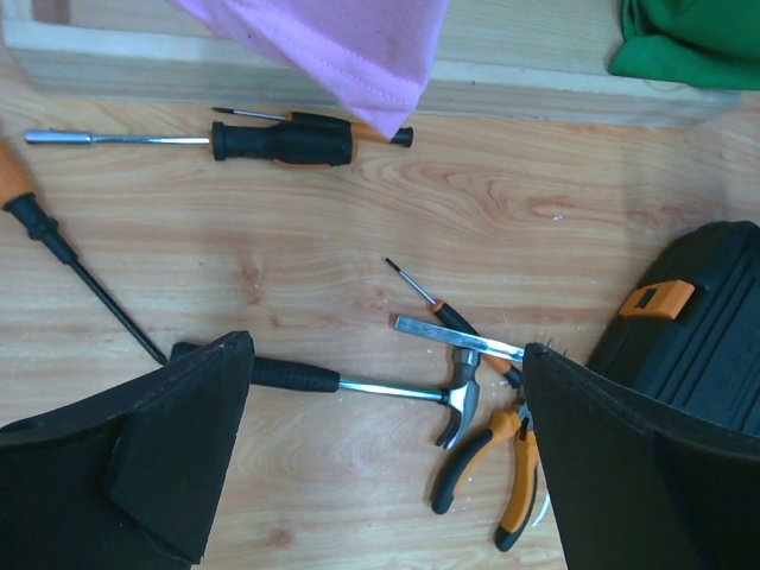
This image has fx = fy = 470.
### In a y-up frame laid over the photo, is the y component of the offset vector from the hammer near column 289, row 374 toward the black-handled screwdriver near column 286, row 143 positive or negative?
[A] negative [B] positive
B

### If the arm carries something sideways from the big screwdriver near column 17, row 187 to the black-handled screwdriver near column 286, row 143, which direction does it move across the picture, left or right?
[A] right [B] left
A

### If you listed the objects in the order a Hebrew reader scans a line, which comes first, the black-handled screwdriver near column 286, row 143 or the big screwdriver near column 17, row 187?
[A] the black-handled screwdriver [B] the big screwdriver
A

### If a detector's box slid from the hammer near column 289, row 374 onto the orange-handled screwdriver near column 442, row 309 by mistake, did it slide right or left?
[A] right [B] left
A

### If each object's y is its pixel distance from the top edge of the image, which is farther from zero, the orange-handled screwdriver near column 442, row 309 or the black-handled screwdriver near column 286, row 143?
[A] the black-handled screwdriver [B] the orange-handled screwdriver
B

